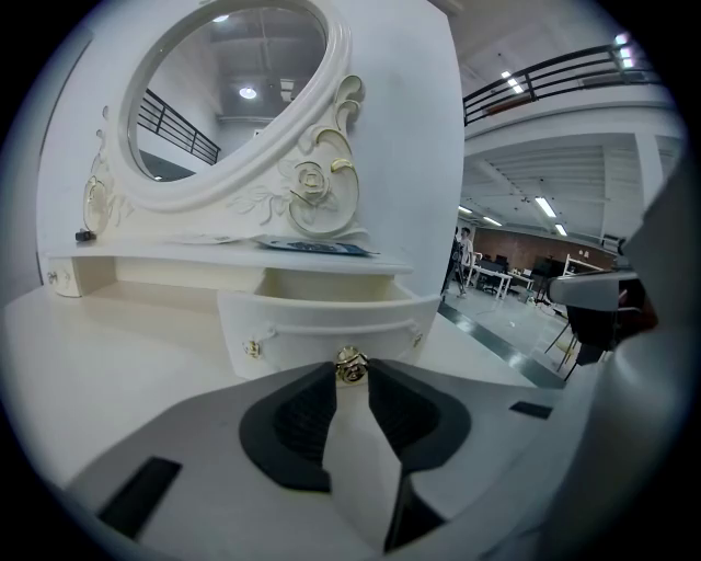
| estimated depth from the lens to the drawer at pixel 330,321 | 0.10 meters |
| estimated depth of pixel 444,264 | 0.43 meters |
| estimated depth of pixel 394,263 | 0.18 meters |
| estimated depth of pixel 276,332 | 0.10 meters |
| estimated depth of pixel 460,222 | 4.43 meters |
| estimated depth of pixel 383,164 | 0.31 meters |
